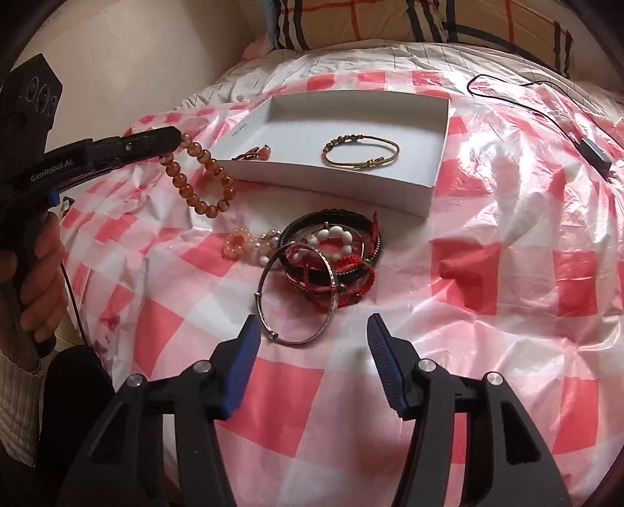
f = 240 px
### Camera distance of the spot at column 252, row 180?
26.6 centimeters

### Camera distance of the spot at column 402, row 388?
6.9 centimeters

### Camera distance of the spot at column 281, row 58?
67.2 centimeters

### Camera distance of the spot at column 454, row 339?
12.3 centimeters

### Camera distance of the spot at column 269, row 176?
24.6 centimeters

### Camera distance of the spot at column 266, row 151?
28.0 centimeters

